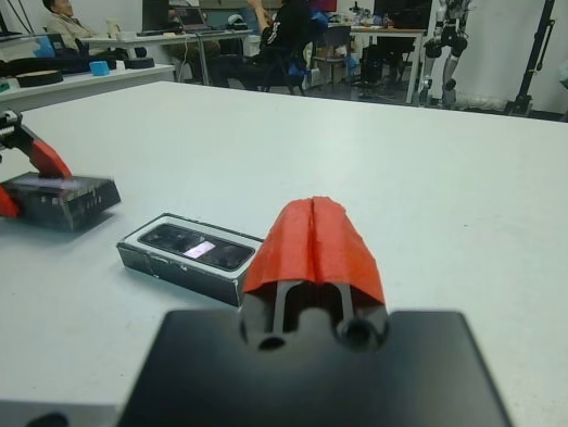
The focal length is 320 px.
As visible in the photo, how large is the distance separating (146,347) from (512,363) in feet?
0.68

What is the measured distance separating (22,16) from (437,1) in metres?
2.88

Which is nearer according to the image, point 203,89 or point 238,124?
point 238,124

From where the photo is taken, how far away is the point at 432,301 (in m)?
0.20

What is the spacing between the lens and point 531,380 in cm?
15.4

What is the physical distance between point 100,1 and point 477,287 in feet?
11.47

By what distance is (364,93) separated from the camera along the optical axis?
3.17 m

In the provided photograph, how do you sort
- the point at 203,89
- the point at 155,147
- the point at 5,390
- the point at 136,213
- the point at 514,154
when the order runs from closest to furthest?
the point at 5,390 → the point at 136,213 → the point at 514,154 → the point at 155,147 → the point at 203,89

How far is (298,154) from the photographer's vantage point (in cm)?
43.2

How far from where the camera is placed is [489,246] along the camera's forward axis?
9.89 inches

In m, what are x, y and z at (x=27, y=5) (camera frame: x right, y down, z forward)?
(-1.784, -1.444, 2.429)

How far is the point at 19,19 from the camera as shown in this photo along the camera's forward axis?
2403mm

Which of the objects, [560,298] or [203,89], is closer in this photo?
[560,298]

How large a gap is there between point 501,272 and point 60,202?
1.135 feet

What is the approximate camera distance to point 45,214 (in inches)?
11.43

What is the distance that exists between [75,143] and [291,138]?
1.020 feet

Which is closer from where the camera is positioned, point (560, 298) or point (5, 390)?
point (5, 390)

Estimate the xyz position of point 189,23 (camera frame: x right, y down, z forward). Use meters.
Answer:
(-0.729, -1.475, 2.687)

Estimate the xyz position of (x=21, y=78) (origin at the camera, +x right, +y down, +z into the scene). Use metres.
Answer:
(-0.715, -0.366, 0.951)

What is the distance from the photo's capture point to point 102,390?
16.8 centimetres

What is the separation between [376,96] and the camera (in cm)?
308.2

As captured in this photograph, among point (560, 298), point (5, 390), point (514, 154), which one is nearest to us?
point (5, 390)

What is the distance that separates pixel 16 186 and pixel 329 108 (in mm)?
484
